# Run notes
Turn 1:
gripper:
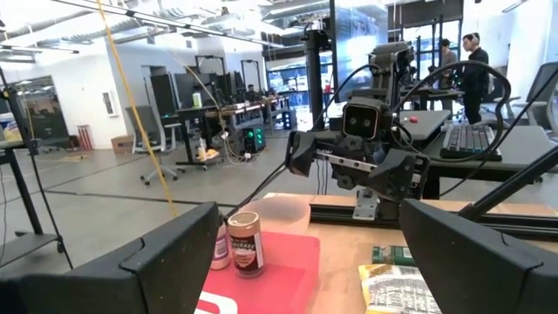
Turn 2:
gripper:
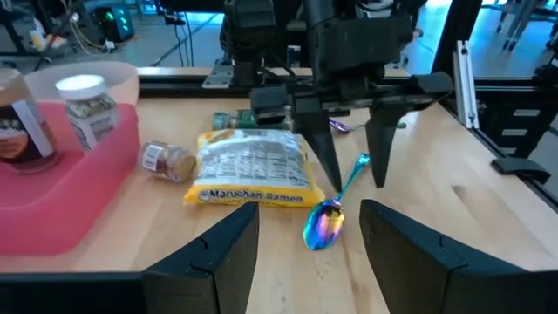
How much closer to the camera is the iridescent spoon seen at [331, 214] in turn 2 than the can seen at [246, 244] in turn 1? 0.243 meters
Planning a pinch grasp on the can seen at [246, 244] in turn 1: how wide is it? 0.056 meters
